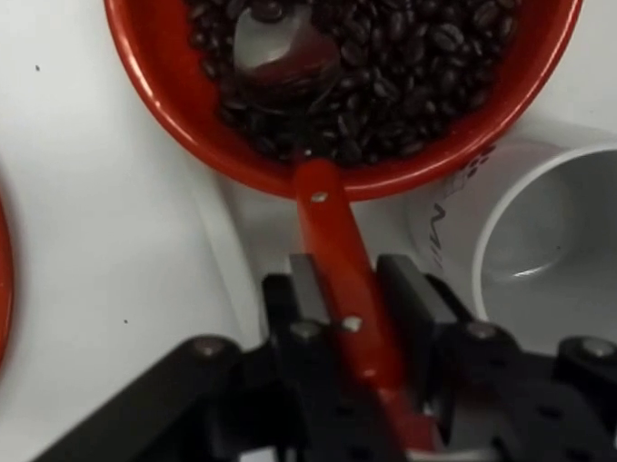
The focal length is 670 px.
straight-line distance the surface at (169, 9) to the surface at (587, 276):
196mm
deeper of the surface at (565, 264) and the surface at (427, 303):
the surface at (565, 264)
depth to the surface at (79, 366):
320mm
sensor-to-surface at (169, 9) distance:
248mm
